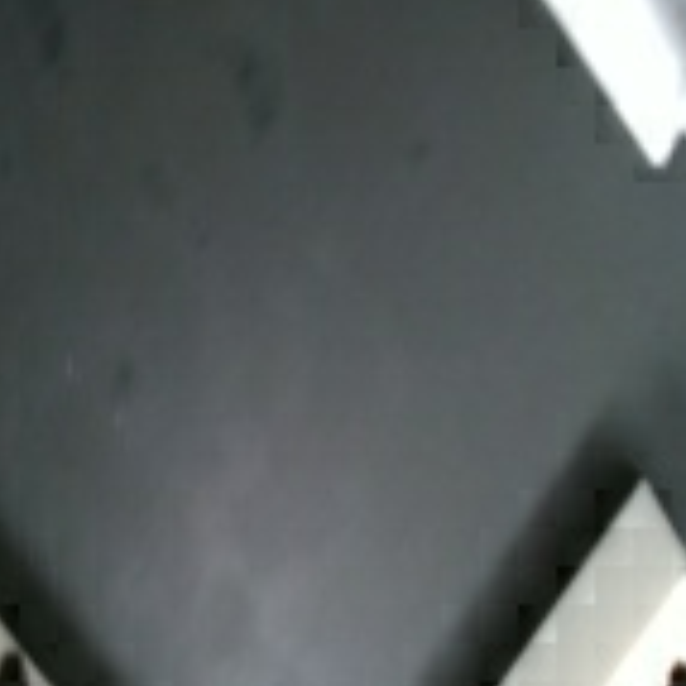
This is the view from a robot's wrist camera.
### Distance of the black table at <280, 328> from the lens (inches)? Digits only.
8.4

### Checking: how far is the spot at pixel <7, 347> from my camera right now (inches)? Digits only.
8.3

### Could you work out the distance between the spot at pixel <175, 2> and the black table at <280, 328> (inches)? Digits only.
2.3

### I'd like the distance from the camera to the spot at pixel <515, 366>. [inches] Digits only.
8.6

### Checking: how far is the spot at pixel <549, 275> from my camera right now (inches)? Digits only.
8.4

